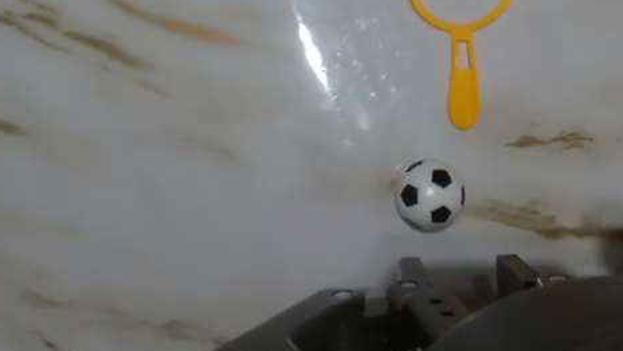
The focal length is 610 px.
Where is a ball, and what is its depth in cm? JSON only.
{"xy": [430, 195], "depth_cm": 29.4}
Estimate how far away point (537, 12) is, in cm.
32.8
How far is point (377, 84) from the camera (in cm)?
32.7
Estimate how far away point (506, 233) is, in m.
0.325
